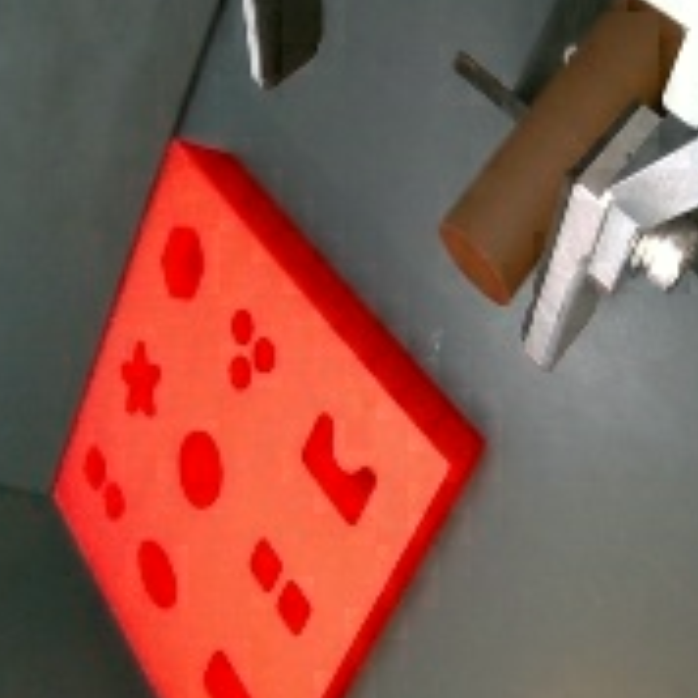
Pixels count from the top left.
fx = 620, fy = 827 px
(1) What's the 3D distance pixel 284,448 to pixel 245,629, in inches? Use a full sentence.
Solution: Taking depth into account, pixel 284,448 and pixel 245,629 are 3.5 in apart.
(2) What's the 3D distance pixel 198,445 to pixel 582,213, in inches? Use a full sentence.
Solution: Taking depth into account, pixel 198,445 and pixel 582,213 are 12.9 in apart.
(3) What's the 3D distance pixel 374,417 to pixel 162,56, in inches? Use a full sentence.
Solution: Taking depth into account, pixel 374,417 and pixel 162,56 are 9.9 in apart.
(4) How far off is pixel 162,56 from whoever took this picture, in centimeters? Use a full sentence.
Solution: The depth of pixel 162,56 is 42.0 cm.
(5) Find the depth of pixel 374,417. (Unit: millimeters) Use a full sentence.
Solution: Pixel 374,417 is at a depth of 311 mm.
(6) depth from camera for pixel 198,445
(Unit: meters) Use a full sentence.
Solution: In this image, the depth of pixel 198,445 is roughly 0.397 m.
